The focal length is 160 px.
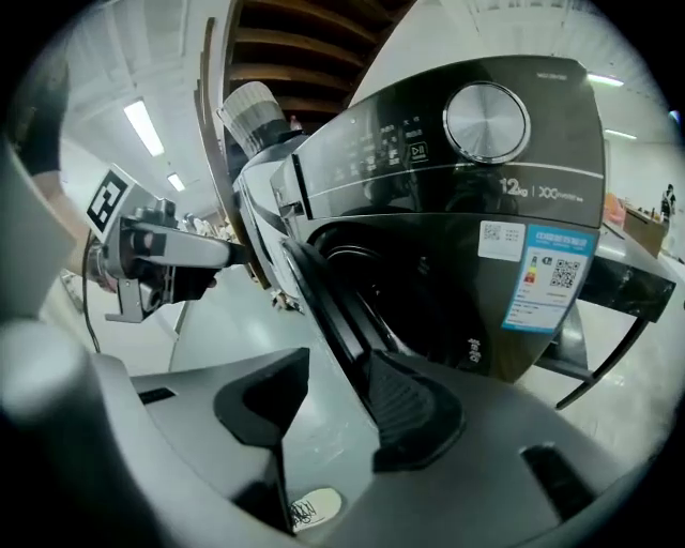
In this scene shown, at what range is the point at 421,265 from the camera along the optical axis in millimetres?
180

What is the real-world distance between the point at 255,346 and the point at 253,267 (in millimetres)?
919

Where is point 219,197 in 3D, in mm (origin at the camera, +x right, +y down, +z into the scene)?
(-1224, -732, 1290)

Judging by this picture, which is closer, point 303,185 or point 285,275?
point 303,185

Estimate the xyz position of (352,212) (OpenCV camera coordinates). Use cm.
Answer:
(1.3, -8.3, 22.0)

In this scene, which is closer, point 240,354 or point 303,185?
point 303,185

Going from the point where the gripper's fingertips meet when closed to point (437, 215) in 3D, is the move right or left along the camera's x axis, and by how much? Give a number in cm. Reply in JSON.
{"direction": "right", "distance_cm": 9.8}

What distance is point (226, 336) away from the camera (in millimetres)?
1241

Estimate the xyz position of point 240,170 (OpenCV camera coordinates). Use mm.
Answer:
(-1078, -1050, 1357)

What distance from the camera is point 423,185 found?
13.6 centimetres

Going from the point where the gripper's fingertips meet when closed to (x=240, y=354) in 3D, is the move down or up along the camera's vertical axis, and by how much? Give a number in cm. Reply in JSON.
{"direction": "down", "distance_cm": 57.8}

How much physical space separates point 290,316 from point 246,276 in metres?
1.648

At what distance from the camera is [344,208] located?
0.229 metres

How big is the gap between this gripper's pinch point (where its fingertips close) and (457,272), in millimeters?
144

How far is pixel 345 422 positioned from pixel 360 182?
2.572ft

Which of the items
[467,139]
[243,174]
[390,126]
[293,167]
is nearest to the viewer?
[467,139]

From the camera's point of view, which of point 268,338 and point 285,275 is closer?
point 285,275

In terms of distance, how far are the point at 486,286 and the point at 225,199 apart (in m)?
1.914

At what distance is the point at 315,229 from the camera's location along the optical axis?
1.041 feet

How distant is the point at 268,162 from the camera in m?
0.619

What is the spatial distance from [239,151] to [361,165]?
1.764 metres

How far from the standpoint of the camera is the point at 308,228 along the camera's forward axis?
337 mm

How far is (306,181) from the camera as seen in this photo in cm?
26.6

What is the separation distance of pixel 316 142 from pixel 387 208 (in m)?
0.153

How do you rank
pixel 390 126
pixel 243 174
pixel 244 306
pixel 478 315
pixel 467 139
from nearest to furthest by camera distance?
1. pixel 467 139
2. pixel 390 126
3. pixel 478 315
4. pixel 243 174
5. pixel 244 306

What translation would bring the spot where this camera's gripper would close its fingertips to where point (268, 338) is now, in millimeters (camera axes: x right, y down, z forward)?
(-561, 454, 994)

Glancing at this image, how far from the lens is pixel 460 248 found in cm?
13.8
